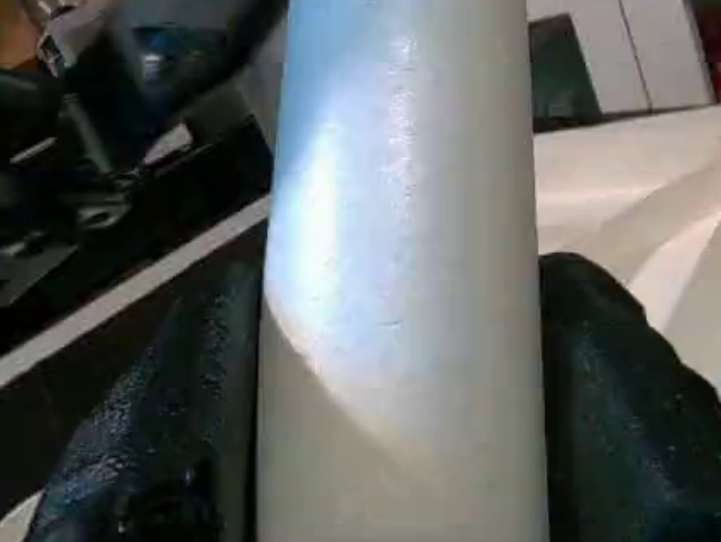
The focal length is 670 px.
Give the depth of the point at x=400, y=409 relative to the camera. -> 7.6 centimeters
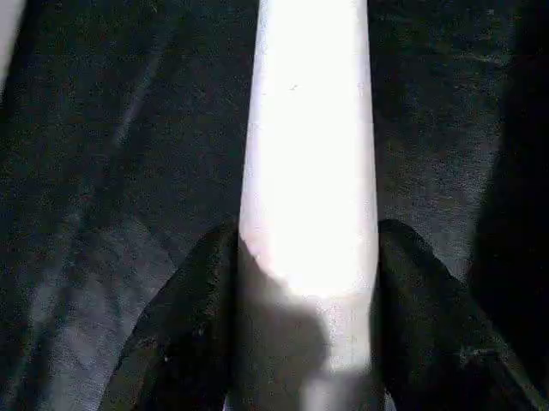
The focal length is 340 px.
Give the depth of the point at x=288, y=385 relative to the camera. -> 7.2 centimeters
